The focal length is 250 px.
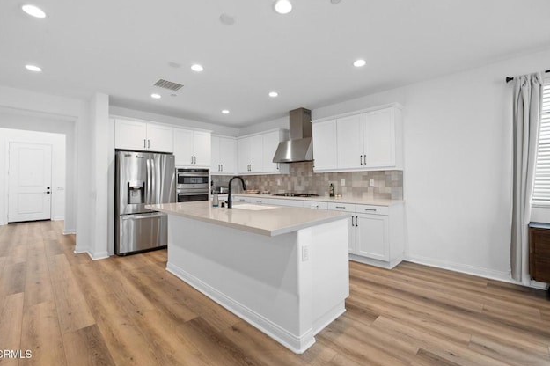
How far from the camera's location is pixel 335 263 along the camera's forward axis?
2.20 m

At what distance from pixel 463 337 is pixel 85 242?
532 centimetres

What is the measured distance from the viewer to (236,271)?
2.30m

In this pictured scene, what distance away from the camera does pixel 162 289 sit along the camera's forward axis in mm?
2817

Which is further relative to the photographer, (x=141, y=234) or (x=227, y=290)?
(x=141, y=234)

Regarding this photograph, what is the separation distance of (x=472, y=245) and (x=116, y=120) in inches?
218

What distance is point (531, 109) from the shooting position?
8.76ft

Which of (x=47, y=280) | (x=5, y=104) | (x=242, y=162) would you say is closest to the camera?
(x=47, y=280)

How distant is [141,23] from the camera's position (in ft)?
7.25

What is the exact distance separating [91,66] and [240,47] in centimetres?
187

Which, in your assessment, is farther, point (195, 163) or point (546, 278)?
point (195, 163)

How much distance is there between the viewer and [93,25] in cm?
223

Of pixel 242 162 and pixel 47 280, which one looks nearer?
pixel 47 280

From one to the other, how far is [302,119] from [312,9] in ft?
9.37

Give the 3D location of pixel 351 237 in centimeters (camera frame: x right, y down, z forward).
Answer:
(112, 81, 369)

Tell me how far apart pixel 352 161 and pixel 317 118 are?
4.51 feet

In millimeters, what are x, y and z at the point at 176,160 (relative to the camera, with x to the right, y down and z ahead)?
(-1918, -436, 4916)

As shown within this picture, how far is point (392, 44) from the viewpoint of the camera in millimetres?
2591

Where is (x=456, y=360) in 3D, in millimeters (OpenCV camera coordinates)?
(1196, 1170, 1654)

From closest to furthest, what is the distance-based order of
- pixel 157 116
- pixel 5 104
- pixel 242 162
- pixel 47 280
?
pixel 47 280
pixel 5 104
pixel 157 116
pixel 242 162

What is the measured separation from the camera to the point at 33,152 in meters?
7.38

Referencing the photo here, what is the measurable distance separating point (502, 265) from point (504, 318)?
1100 millimetres

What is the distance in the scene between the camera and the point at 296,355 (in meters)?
1.72
